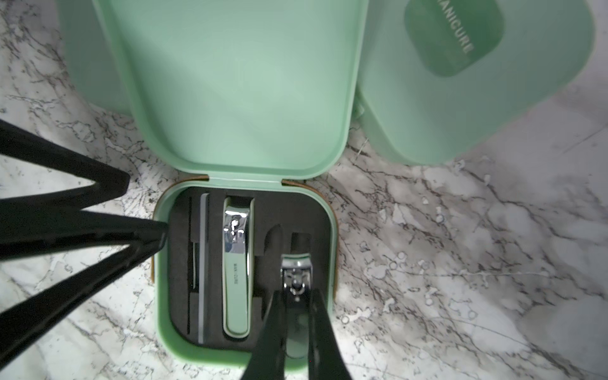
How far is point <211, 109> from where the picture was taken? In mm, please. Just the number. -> 97
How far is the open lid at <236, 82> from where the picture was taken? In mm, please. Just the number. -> 91
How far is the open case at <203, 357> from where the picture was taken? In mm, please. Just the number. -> 133
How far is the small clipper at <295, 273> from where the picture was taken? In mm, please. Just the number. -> 90
